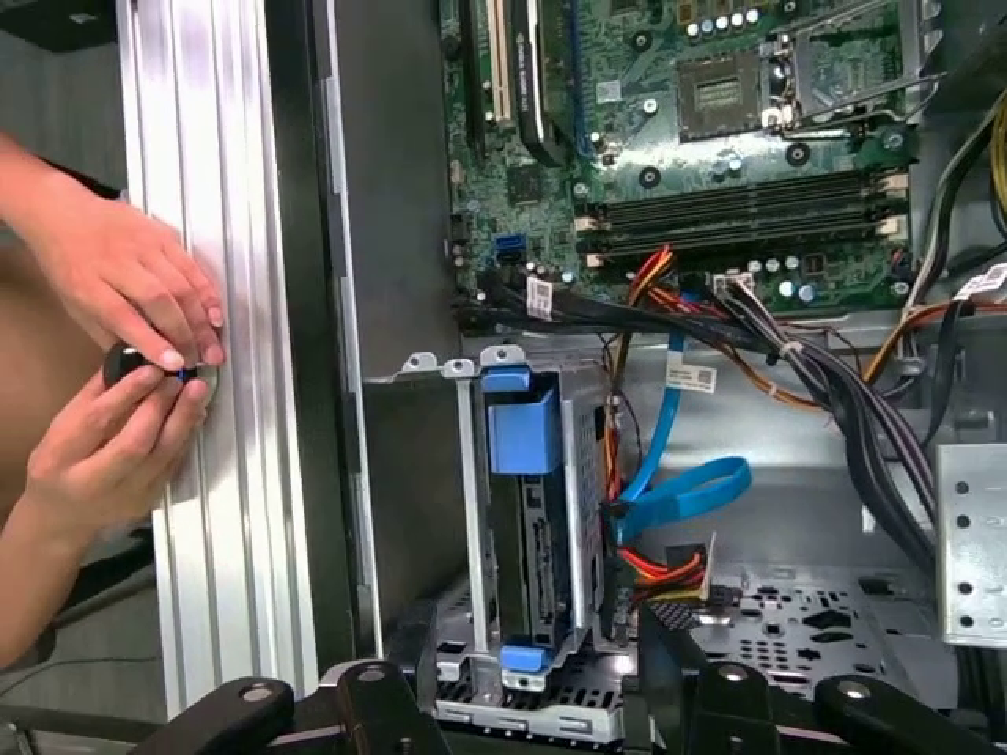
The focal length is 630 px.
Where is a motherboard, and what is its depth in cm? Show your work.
Location: (729, 132)
Edges: (450, 157), (913, 157)
Size in pixels = 913 - 450 = 463 px
Real size: about 24.9 cm
Distance = focal length * real size / size in pixels = 630 * 24.9 / 463 = 33.9 cm
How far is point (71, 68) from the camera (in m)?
1.69
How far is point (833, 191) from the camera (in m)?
0.31
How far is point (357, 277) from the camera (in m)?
0.25
